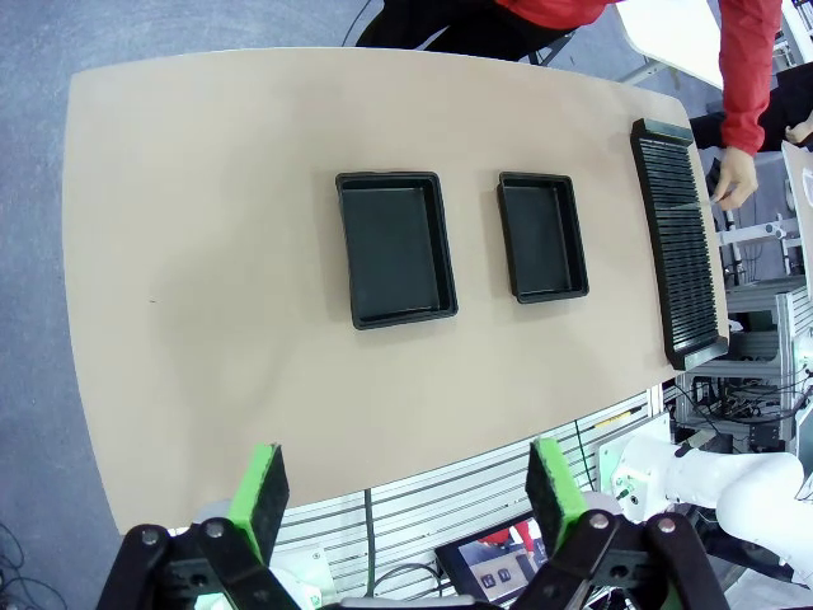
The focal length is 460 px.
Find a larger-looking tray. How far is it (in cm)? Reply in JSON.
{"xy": [393, 250], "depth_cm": 58.5}
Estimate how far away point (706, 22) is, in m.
0.989
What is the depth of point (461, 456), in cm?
61.0
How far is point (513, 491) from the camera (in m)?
0.806
